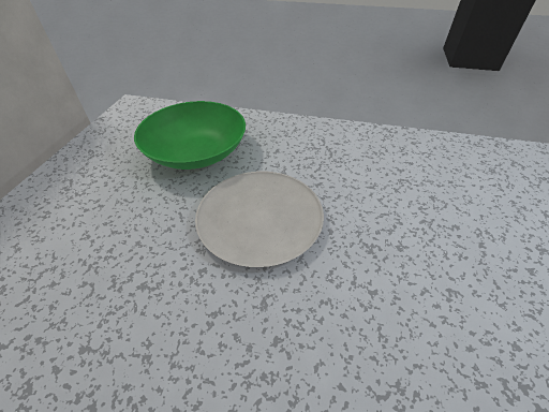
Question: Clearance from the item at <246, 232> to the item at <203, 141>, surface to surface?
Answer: 3.0 cm

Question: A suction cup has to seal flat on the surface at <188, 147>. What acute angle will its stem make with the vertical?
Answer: 0 degrees

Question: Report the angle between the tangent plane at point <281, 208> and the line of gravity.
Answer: 90 degrees

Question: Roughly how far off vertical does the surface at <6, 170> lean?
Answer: 0 degrees

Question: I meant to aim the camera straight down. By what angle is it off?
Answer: 43 degrees

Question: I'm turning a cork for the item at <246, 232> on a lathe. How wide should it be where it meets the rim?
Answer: 16.2 cm

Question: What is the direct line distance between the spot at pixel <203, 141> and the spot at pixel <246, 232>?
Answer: 21.6 cm

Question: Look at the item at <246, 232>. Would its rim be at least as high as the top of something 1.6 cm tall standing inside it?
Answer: no

